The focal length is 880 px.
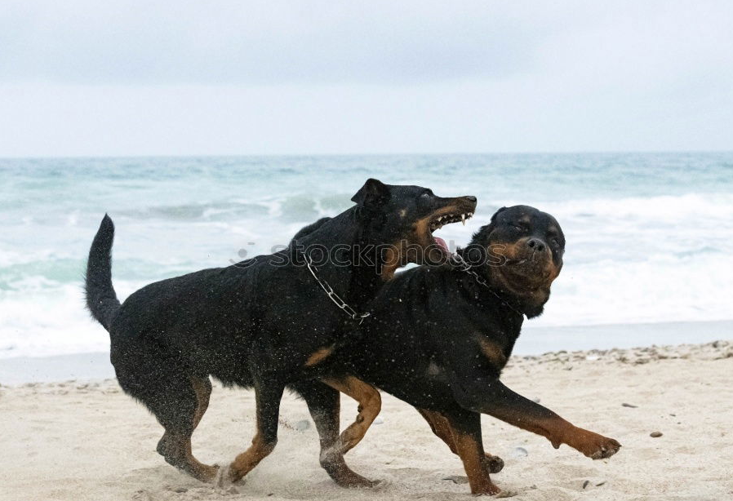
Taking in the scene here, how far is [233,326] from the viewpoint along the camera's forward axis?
440 cm

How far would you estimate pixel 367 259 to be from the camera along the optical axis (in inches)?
166

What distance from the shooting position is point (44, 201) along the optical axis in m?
19.6

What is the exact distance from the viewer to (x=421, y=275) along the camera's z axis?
14.6ft

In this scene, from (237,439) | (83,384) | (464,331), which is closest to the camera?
(464,331)

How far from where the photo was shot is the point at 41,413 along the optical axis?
20.4 ft

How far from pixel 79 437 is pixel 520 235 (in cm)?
317

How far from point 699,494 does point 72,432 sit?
3.84m

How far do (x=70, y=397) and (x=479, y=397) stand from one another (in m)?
3.93

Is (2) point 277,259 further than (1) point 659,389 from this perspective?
No

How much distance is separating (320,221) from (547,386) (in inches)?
121

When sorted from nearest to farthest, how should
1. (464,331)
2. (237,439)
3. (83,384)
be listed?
(464,331) < (237,439) < (83,384)

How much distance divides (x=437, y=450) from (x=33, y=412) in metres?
2.93

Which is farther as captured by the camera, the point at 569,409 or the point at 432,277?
the point at 569,409

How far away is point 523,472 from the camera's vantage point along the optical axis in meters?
4.74

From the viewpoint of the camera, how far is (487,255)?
4292mm

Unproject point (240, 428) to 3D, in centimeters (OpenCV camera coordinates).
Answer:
(-86, 121, 593)

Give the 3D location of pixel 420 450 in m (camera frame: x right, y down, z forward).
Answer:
(0.33, 1.22, 5.37)

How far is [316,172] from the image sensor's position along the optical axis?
28.1 metres

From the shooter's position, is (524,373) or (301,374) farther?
(524,373)

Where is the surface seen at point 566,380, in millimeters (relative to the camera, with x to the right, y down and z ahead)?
(1601, 1040, 6991)

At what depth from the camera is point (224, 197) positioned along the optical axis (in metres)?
21.3

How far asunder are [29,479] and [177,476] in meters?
0.77
